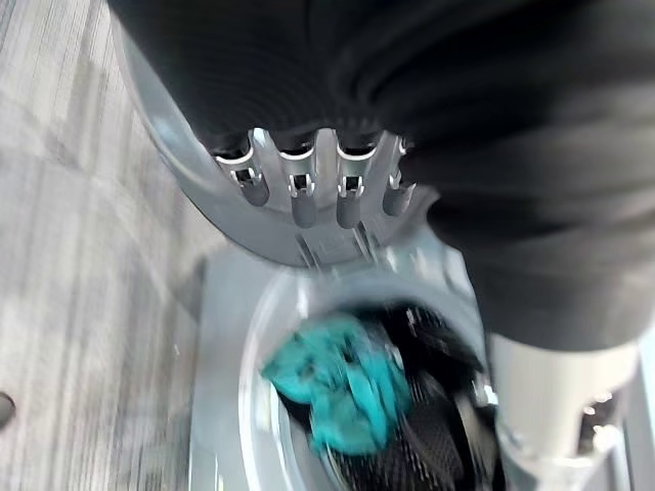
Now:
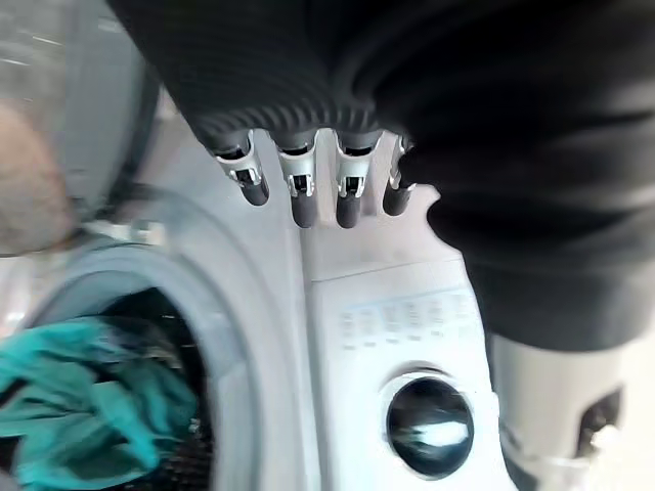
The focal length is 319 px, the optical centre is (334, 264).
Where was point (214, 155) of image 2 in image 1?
on the gripper
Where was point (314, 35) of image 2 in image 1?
on the gripper
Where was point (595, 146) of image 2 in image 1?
on the gripper
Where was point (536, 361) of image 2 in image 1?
on the gripper
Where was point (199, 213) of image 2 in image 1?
hidden
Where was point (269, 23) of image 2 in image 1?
on the gripper
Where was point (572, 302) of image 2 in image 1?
on the gripper
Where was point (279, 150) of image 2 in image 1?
on the gripper
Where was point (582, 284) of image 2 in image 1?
on the gripper
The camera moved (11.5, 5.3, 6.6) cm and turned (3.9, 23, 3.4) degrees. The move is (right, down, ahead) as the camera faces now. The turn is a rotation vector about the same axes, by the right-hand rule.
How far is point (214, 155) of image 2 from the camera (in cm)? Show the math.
Same point in image 1: it moves with the camera, so can't triangulate
Depth by eye ≈ 11.4 cm
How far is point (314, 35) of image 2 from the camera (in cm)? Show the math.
Same point in image 1: it moves with the camera, so can't triangulate
Depth by eye ≈ 5.5 cm
